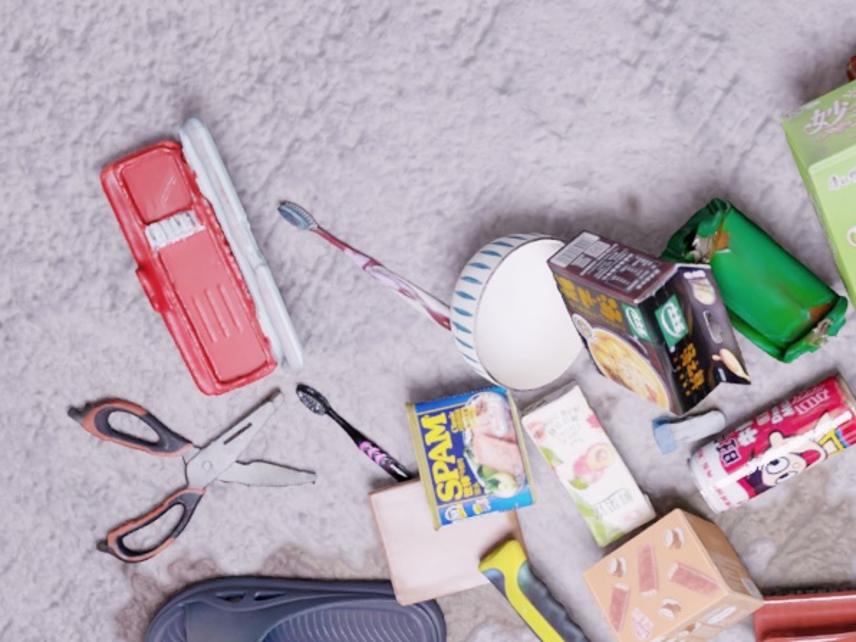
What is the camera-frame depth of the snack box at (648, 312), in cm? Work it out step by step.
Edge pixels: (592, 233), (678, 415)
Physical span across the line of sight ≈ 14.4 cm
Apparent span = √((678 − 592)² + (415 − 233)²) = 201 px
Focal length ≈ 1320 px
Depth = focal length × physical span ÷ apparent span = 1320 × 14.4 ÷ 201 = 94.6 cm
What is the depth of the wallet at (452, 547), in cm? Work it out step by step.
Edge pixels: (383, 550), (516, 514)
Physical span across the line of sight ≈ 11.2 cm
Apparent span = √((516 − 383)² + (550 − 514)²) = 138 px
Depth = focal length × physical span ÷ apparent span = 1320 × 11.2 ÷ 138 = 107.1 cm
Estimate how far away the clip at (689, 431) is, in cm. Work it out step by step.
Edge pixels: (653, 436), (727, 423)
Physical span across the line of sight ≈ 5.8 cm
Apparent span = √((727 − 653)² + (436 − 423)²) = 75 px
Depth = focal length × physical span ÷ apparent span = 1320 × 5.8 ÷ 75 = 102.1 cm
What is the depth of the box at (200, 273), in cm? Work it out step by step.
Edge pixels: (149, 145), (251, 384)
Physical span across the line of sight ≈ 20.1 cm
Apparent span = √((251 − 149)² + (384 − 145)²) = 260 px
Depth = focal length × physical span ÷ apparent span = 1320 × 20.1 ÷ 260 = 102.0 cm
